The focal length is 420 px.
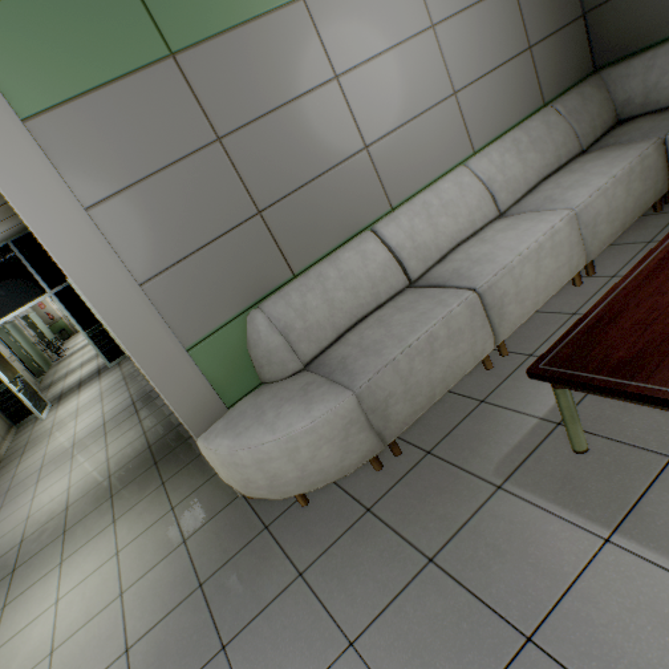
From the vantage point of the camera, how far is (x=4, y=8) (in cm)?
214

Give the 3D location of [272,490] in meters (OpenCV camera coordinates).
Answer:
(-0.38, 0.94, 2.48)

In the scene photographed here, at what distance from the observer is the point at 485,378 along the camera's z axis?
2.91m

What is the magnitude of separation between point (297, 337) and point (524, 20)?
3.49 meters

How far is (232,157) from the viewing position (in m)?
2.78

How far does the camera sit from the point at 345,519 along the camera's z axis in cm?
237

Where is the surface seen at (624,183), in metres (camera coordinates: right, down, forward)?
(2.16, -1.11, 3.40)

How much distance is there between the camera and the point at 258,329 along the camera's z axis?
2.81 m

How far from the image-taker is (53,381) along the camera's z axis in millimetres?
11973

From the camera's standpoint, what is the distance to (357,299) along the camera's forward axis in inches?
120

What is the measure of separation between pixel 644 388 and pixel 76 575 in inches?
151

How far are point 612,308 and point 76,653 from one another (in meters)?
3.53

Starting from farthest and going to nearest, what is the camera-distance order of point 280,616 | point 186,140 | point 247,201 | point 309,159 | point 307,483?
point 309,159
point 247,201
point 186,140
point 307,483
point 280,616

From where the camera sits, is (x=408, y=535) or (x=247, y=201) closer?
(x=408, y=535)

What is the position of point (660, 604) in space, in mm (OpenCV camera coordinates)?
(1086, 909, 1439)

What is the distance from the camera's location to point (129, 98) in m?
2.45

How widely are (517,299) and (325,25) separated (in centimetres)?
226

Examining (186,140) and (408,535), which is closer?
(408,535)

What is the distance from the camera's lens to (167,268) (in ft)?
8.65

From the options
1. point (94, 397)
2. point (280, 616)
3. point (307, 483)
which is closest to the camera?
point (280, 616)

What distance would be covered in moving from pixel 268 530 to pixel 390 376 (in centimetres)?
123

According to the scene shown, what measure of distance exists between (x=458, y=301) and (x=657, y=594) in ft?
5.54
